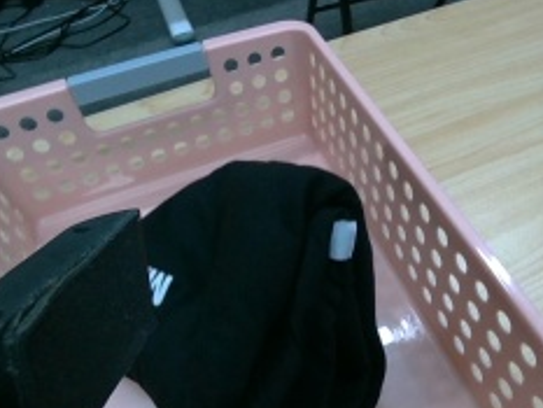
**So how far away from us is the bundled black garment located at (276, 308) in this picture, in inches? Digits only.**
7.1

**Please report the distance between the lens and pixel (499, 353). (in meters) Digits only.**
0.192

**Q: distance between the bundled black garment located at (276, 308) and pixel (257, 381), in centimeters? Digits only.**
2.7

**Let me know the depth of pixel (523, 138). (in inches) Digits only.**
13.4

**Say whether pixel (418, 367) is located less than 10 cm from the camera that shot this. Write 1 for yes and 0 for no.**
0

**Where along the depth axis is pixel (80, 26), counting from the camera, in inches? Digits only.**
73.9

